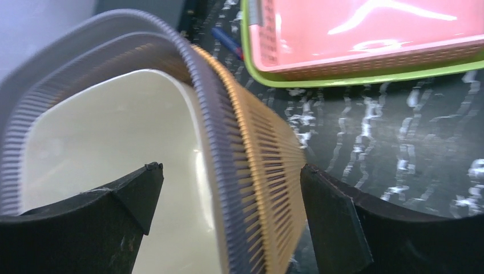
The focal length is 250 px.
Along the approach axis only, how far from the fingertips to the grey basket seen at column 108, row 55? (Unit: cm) roughly 9.4 cm
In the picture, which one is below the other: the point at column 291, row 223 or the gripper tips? the point at column 291, row 223
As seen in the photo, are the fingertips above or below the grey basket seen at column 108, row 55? below
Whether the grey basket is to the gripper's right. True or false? false
